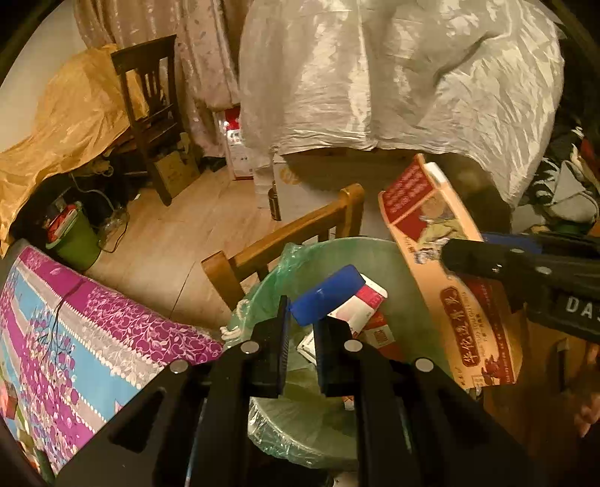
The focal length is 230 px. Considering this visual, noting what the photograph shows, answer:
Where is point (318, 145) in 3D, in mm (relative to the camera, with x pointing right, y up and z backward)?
(28, 187, -395)

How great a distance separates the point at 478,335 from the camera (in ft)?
0.340

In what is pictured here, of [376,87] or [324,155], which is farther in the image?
[324,155]

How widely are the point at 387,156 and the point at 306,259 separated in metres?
0.448

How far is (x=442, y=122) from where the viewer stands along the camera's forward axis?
404mm

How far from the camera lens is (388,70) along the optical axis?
0.322 meters

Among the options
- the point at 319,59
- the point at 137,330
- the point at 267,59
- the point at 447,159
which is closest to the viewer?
the point at 137,330

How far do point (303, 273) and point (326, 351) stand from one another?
0.179m

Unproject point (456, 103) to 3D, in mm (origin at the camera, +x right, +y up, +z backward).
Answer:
(357, 332, -363)

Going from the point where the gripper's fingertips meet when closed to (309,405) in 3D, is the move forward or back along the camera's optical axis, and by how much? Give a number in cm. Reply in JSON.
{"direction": "forward", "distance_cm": 8.8}

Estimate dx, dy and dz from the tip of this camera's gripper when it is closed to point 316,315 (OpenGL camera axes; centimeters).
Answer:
(0.6, 0.5, 3.5)

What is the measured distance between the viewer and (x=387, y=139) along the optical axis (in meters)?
0.410

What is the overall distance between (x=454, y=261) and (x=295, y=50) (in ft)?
1.527

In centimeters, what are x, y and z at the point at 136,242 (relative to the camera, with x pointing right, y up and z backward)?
(-90.7, 2.1, -101.4)

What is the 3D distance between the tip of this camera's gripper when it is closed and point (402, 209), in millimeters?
91

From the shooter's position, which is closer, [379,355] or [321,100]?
[379,355]

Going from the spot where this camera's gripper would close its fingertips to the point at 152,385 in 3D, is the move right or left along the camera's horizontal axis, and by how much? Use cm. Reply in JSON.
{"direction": "left", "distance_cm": 4.8}

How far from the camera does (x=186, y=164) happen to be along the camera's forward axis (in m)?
1.222

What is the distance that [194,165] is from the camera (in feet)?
4.210

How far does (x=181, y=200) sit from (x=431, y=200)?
1377 millimetres

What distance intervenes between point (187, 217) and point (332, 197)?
83.6 centimetres

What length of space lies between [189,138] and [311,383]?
1497 millimetres

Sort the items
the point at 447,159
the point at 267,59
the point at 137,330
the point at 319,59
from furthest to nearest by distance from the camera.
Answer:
the point at 447,159 > the point at 267,59 > the point at 319,59 > the point at 137,330

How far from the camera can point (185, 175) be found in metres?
1.255

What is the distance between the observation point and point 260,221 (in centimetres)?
106.7

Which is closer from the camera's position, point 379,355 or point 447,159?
point 379,355

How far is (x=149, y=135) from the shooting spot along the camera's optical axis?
37.63 inches
